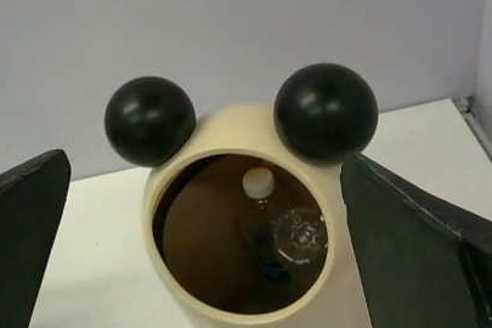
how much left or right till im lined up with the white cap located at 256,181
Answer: Close to 4.0 centimetres to the right.
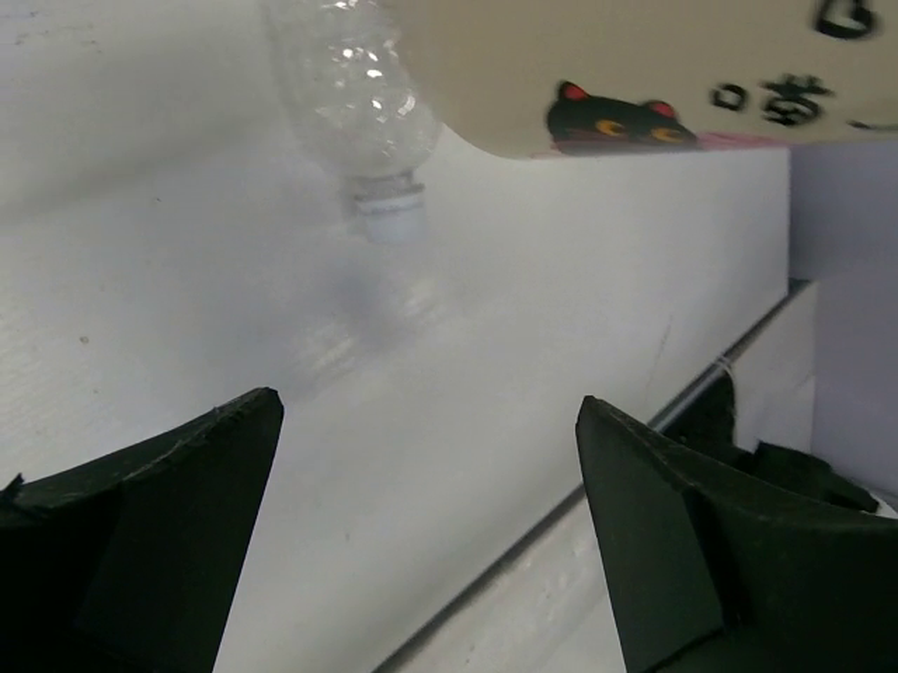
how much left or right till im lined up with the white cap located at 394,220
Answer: Close to 1.9 centimetres to the left.
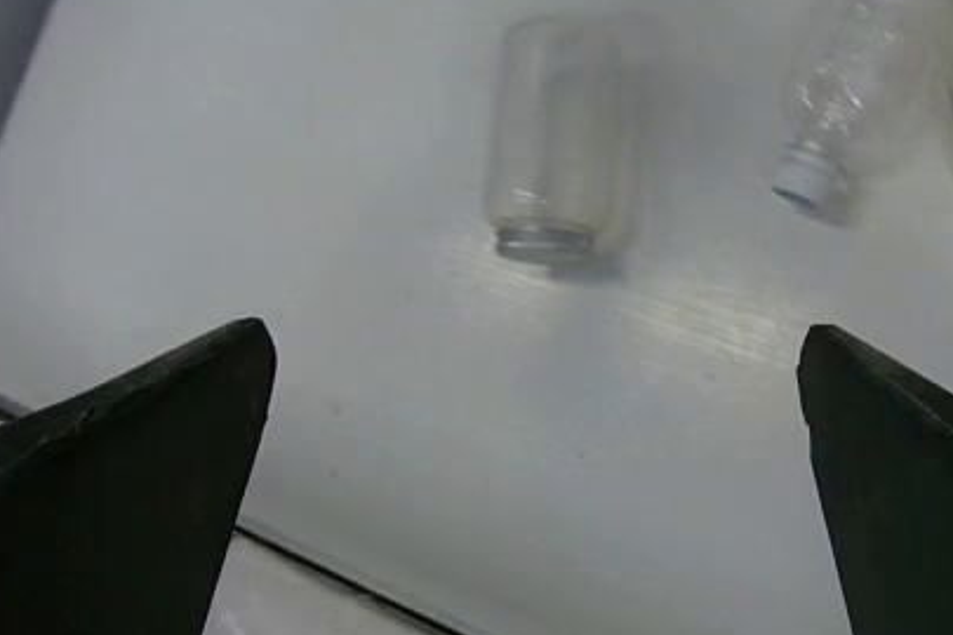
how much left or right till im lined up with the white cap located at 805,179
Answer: Close to 12.0 centimetres to the right.
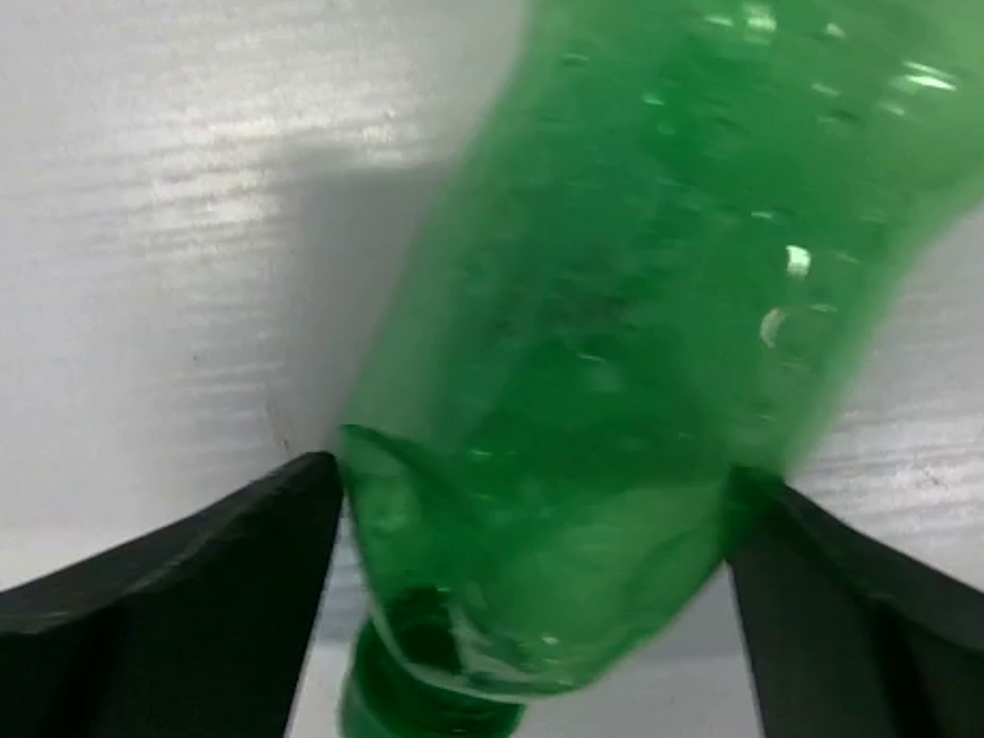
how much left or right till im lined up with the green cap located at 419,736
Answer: Close to 1.7 centimetres to the left.
